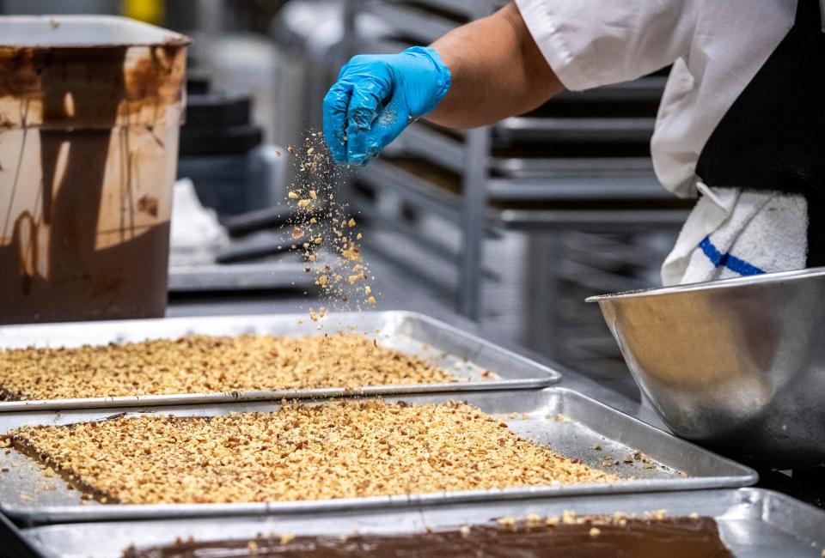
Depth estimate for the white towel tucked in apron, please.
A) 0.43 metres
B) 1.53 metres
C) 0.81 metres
B) 1.53 metres
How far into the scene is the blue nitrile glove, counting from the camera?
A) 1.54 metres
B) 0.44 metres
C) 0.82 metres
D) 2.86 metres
A) 1.54 metres
